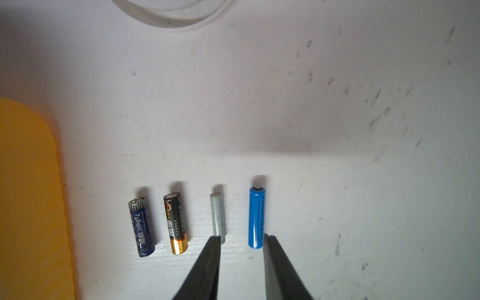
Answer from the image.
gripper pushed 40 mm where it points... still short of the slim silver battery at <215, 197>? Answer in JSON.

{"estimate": true}

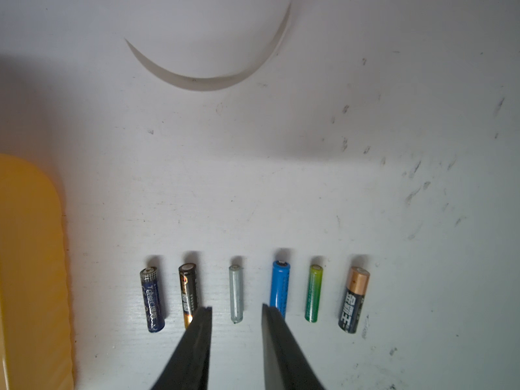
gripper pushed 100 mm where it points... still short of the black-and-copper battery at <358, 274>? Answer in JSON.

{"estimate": false}

